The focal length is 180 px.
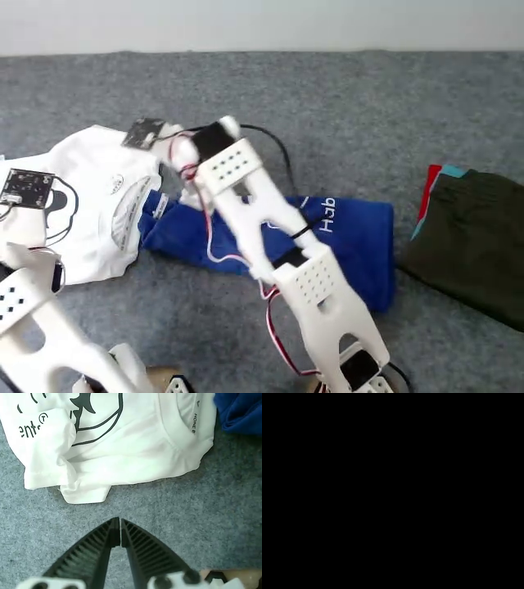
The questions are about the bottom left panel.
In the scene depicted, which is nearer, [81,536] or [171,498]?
[171,498]

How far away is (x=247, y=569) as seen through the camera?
8.18 inches

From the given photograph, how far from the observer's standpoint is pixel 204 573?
0.218 m

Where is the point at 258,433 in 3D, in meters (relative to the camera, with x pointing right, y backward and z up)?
(0.123, -0.178, 0.056)

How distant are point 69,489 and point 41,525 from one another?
0.274 feet

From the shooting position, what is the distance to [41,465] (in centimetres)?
19.5

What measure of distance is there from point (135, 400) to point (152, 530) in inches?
5.78

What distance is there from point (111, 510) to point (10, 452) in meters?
0.157

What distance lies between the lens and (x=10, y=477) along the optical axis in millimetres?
254

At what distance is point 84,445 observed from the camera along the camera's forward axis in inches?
8.34

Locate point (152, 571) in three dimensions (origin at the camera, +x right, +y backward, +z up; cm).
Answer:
(1.0, -8.4, -3.6)

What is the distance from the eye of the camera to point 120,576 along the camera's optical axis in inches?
9.62

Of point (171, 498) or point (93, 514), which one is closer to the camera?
point (171, 498)

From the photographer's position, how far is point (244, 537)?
20.1 cm

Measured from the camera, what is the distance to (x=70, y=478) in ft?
0.671

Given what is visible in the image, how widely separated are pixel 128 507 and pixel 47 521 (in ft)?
0.384

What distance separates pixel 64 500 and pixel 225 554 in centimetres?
20.4

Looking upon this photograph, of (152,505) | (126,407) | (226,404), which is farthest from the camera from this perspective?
(152,505)

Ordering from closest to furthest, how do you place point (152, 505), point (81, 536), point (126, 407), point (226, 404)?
1. point (226, 404)
2. point (126, 407)
3. point (152, 505)
4. point (81, 536)

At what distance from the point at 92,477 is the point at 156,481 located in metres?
0.073

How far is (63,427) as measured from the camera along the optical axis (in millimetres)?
184

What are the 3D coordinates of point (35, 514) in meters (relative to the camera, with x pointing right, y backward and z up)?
(-0.131, -0.256, -0.031)

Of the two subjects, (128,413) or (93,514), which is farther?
(93,514)
